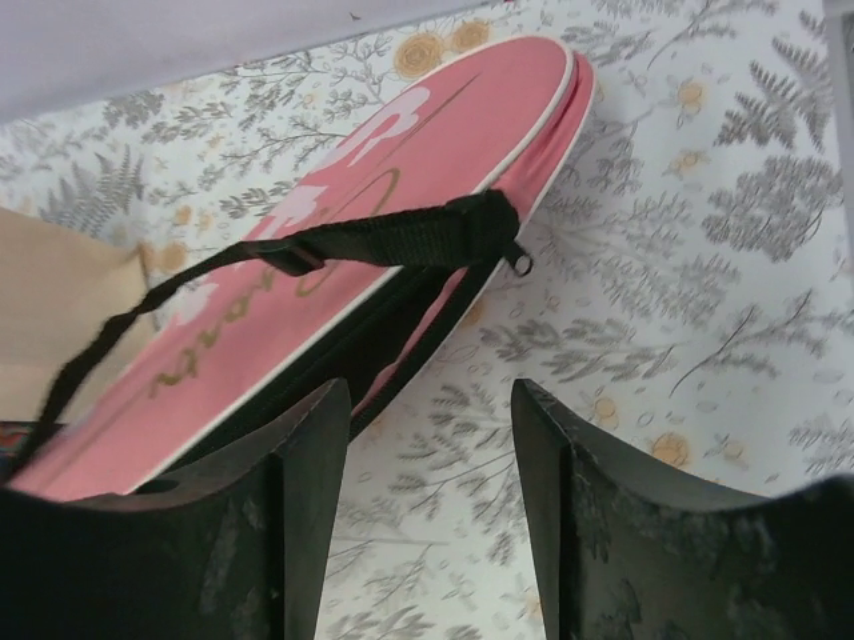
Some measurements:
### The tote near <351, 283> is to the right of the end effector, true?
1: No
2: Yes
1

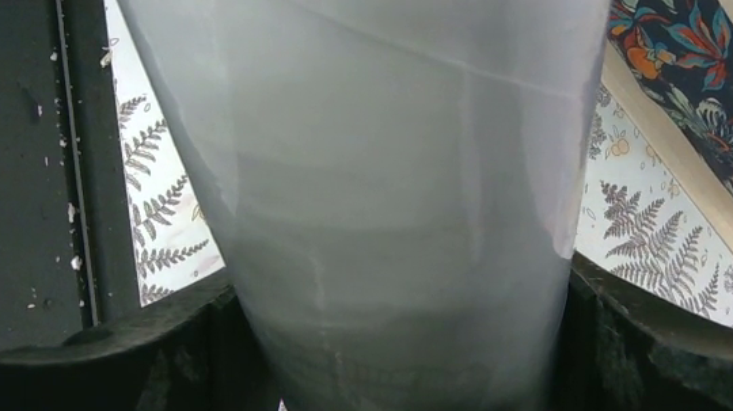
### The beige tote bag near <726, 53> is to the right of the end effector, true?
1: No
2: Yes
2

